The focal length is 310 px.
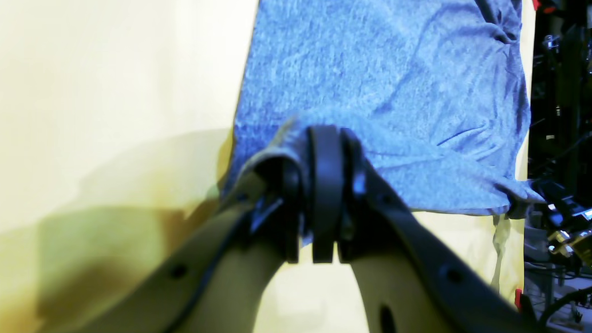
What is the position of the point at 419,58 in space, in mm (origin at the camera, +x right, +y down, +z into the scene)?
(123, -107, 300)

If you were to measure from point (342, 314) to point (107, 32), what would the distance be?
0.207 metres

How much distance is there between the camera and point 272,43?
6.85 inches

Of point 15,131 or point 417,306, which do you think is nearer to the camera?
point 417,306

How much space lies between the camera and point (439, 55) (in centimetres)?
33.8

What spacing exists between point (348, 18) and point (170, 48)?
0.442 feet

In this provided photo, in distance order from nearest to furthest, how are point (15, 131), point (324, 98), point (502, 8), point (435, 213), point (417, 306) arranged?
point (417, 306) → point (15, 131) → point (324, 98) → point (435, 213) → point (502, 8)

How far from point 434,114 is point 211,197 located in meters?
0.274

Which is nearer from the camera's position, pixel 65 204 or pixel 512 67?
pixel 65 204

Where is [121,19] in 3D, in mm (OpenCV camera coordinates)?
(-65, -55, 123)

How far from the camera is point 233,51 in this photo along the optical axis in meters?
0.158

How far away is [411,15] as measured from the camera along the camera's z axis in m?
0.285

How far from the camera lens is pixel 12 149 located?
10.2cm

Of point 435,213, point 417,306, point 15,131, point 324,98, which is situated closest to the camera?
point 417,306

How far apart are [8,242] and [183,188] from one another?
2.23 inches

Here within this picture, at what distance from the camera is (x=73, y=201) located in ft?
0.371

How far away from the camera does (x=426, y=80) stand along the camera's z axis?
1.026 feet

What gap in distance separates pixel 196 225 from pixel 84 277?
43mm

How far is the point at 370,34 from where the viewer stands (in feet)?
0.783

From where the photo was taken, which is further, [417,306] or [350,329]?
[350,329]

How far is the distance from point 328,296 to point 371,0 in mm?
221

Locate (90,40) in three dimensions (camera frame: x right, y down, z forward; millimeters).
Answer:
(-72, -44, 117)

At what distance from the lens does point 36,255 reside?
0.106 metres
